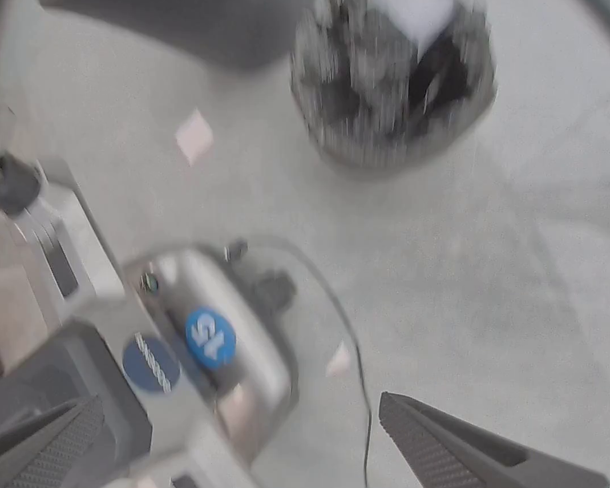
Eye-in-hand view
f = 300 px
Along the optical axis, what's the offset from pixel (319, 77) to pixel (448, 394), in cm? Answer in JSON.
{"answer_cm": 21.9}
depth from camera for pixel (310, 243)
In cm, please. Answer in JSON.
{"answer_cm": 63.8}
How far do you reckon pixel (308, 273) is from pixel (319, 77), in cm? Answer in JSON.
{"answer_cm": 40.6}
